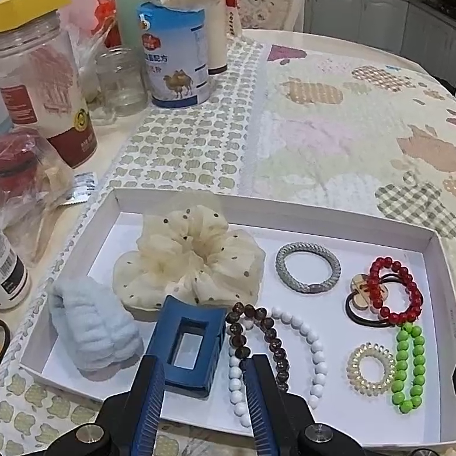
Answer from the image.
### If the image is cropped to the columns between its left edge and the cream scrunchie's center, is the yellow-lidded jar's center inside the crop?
yes

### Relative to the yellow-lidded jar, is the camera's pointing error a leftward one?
no

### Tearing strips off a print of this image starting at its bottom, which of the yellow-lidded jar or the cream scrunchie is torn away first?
the cream scrunchie

